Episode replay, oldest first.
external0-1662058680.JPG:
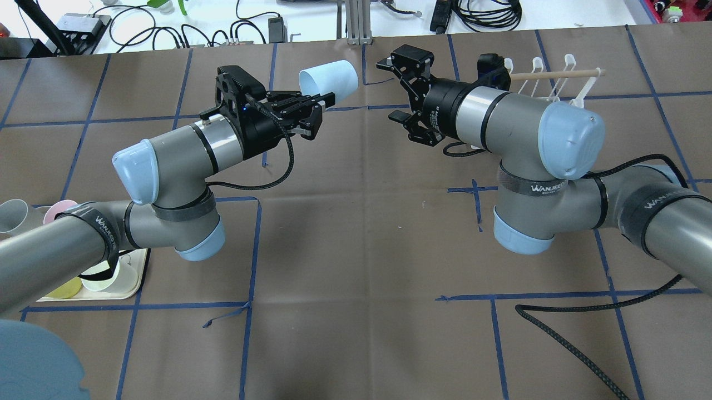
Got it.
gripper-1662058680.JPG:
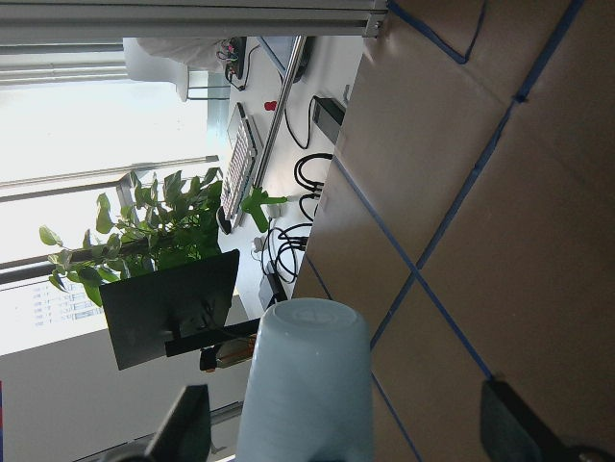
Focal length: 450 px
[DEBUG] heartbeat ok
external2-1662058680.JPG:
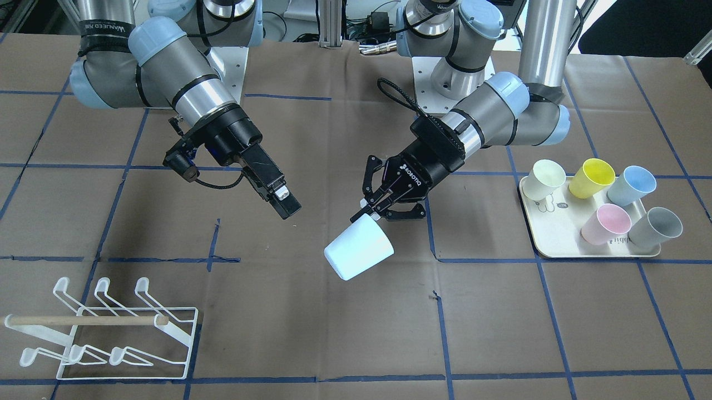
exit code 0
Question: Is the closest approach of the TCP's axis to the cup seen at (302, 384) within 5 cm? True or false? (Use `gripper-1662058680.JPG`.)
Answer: True.

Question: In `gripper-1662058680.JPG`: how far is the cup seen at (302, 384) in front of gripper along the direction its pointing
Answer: 3.9 cm.

